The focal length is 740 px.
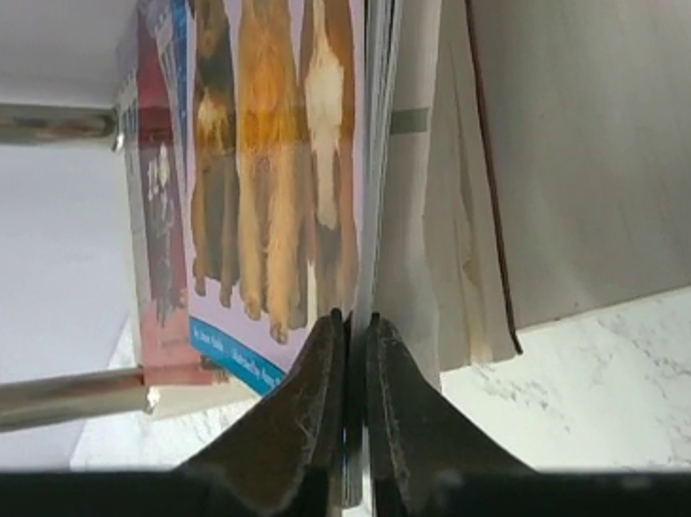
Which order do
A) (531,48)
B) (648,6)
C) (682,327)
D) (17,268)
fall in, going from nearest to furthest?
(648,6)
(531,48)
(682,327)
(17,268)

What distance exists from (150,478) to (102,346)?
2.383 ft

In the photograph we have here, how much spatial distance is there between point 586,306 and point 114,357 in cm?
65.3

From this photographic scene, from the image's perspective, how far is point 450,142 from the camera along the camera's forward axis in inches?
6.89

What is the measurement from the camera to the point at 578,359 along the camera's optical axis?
24.2cm

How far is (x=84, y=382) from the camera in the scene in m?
0.41

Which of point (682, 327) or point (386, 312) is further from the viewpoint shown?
point (682, 327)

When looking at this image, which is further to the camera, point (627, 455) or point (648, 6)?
point (627, 455)

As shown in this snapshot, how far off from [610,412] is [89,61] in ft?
1.13

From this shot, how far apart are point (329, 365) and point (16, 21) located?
1.133ft

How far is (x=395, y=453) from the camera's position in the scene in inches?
3.33

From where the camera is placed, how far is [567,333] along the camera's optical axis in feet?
0.80

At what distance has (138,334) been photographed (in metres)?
0.42

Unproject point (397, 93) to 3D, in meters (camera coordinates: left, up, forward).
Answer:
(-0.010, 0.033, 0.145)

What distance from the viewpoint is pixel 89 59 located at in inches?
16.74

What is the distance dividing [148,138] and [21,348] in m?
0.38

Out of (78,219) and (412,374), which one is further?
(78,219)

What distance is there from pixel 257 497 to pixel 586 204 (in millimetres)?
111

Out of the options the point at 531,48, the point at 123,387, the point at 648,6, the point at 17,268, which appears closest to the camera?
the point at 648,6

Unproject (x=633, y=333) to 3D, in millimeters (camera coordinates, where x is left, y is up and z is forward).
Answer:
(-88, -23, 222)

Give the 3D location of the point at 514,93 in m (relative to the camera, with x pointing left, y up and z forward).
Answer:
(-0.040, 0.039, 0.171)

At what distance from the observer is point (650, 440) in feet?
0.72

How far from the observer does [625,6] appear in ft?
0.47
